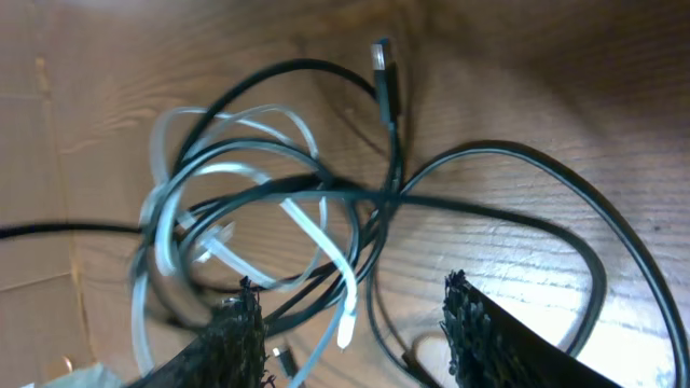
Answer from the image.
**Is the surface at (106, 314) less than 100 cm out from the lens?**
Yep.

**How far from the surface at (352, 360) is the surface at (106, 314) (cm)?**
63 cm.

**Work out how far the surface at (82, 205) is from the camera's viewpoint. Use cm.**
67 cm.

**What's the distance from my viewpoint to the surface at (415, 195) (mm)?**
206 mm.

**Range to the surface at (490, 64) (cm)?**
17 cm.

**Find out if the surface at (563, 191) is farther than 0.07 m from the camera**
Yep.

